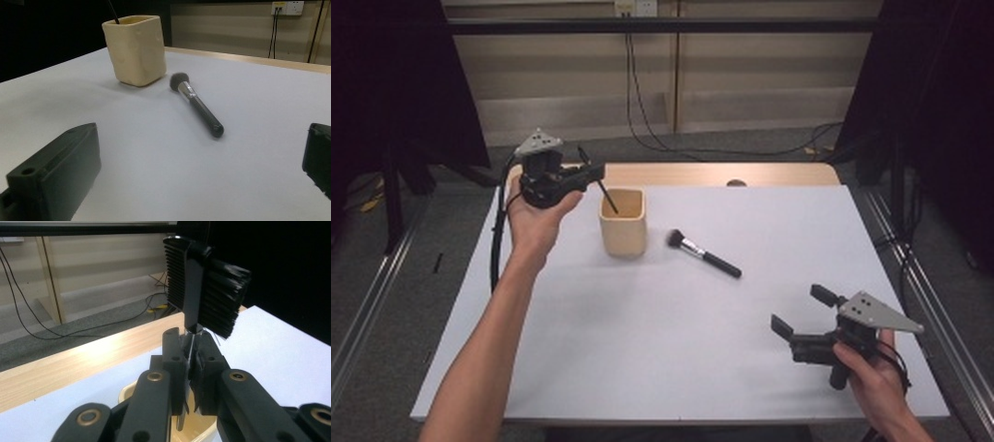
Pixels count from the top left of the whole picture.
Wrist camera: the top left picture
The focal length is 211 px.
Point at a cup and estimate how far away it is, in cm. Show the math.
Position in the image: (134, 48)
Endpoints: (110, 57), (164, 44)
Size in the image = sqrt((164 - 110)^2 + (57 - 44)^2) = 56 px
True size ≈ 9.9 cm
Depth = focal length * true size / size in the image = 211 * 9.9 / 56 = 37.3 cm
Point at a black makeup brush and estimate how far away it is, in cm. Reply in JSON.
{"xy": [196, 103], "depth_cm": 28.8}
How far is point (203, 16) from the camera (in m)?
1.558
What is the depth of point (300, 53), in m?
1.339
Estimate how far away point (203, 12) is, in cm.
154.5
